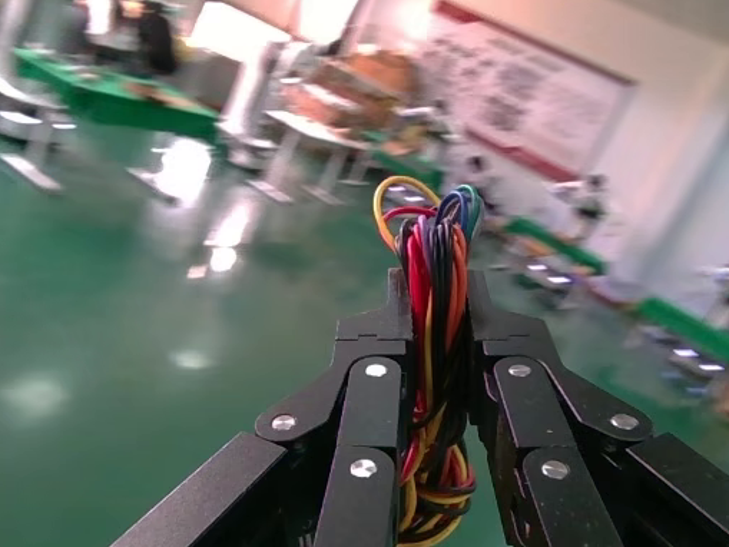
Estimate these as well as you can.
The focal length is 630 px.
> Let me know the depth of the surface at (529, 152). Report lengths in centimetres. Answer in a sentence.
In camera coordinates, the surface at (529, 152) has a depth of 590 cm.
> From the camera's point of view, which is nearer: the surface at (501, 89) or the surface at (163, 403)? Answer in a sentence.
From the camera's viewpoint, the closer of the surface at (501, 89) and the surface at (163, 403) is the surface at (163, 403).
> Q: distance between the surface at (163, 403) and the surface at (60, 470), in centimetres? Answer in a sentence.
The distance separating the surface at (163, 403) and the surface at (60, 470) is roughly 43 cm.
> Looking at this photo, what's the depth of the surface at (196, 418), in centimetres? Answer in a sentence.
Along the camera's viewing axis, the surface at (196, 418) is 205 cm out.
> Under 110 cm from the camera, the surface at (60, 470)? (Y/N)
N
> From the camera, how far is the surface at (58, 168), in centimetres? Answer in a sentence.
The range from the camera to the surface at (58, 168) is 360 cm.
